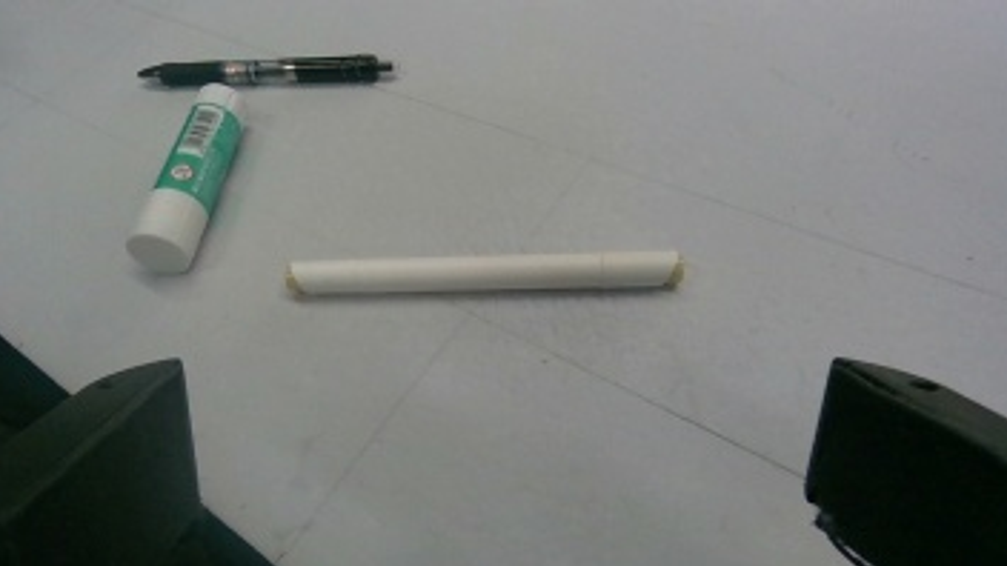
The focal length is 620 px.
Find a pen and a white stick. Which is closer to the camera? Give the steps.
Pen: pixel (353, 67), depth: about 31.2 cm
White stick: pixel (596, 270), depth: about 22.0 cm
Compare the depths: 22.0 < 31.2
Closer to the camera: white stick
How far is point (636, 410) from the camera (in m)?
0.200
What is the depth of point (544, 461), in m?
0.196
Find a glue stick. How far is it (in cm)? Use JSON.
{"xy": [164, 241], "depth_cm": 24.6}
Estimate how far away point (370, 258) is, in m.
0.252
